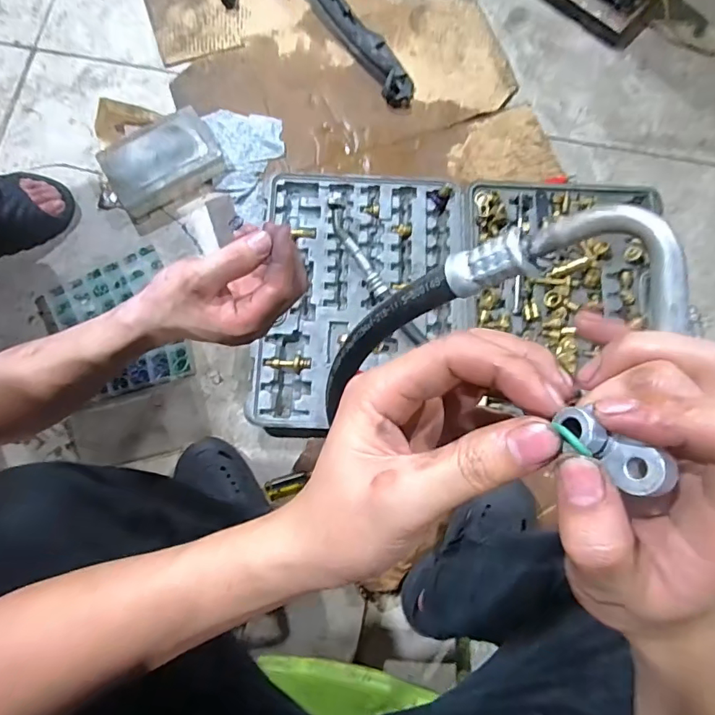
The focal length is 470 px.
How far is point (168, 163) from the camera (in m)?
0.817
